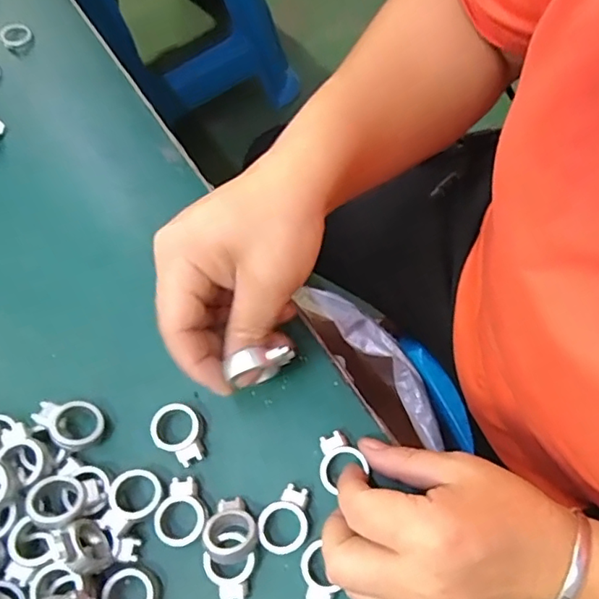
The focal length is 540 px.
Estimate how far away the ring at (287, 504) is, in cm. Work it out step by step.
Endpoints: (289, 484), (288, 554)
True span ≈ 3.7 cm
Span in the image = √((289 − 288)² + (554 − 484)²) = 70 px
Depth = focal length × true span / span in the image = 540 × 3.7 / 70 = 28.5 cm
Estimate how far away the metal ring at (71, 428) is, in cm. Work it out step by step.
Endpoints: (32, 420), (107, 420)
True span ≈ 4.1 cm
Span in the image = 107 − 32 = 75 px
Depth = focal length × true span / span in the image = 540 × 4.1 / 75 = 29.5 cm
